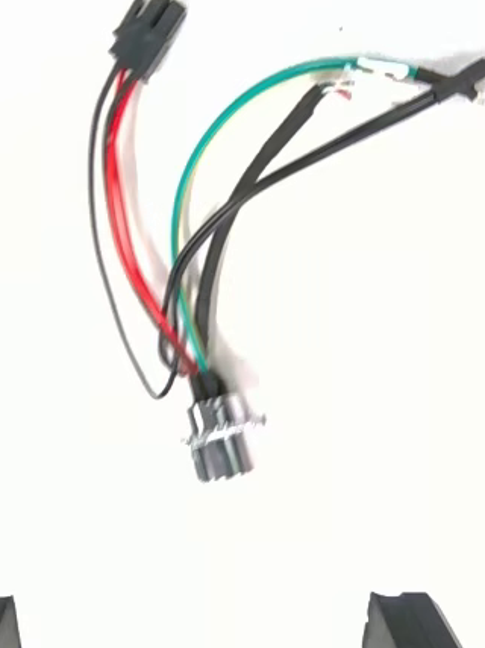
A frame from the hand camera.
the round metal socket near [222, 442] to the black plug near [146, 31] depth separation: 3 cm
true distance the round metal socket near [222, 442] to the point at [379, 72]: 13 cm
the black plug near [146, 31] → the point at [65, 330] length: 11 cm
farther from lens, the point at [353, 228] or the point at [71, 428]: the point at [71, 428]
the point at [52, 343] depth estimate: 24 cm
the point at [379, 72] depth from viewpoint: 19 cm
